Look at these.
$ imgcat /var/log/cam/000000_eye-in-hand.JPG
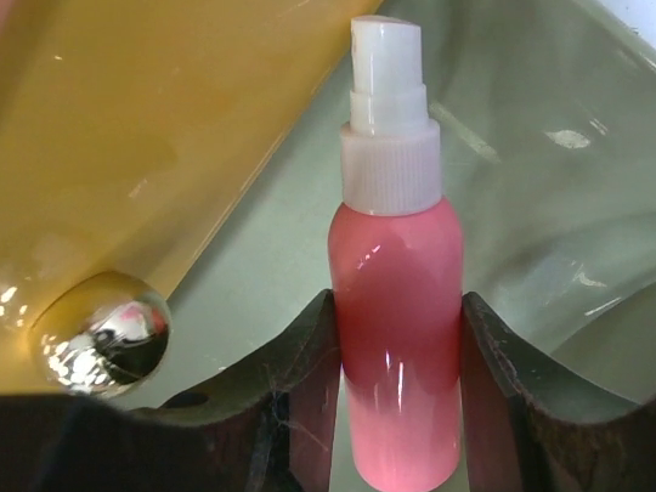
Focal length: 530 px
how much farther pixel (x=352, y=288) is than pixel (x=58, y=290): 0.9 inches.
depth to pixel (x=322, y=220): 9.0 inches.
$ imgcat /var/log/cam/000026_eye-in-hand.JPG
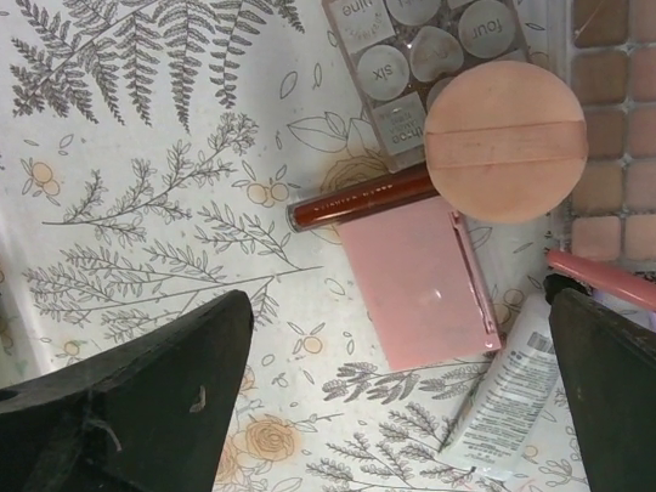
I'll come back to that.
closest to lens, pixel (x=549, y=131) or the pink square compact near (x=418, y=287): Pixel (x=549, y=131).
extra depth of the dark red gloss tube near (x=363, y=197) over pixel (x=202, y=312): 3.4 inches.
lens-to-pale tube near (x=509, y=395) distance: 8.8 inches.
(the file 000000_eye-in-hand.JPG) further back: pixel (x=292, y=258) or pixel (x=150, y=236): Pixel (x=292, y=258).
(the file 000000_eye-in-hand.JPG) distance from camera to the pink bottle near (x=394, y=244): 4.4 inches.
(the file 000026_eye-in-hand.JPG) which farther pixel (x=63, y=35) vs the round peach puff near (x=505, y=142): Pixel (x=63, y=35).
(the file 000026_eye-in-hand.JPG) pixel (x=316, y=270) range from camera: 9.6 inches.
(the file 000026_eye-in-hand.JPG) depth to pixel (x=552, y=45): 7.3 inches.
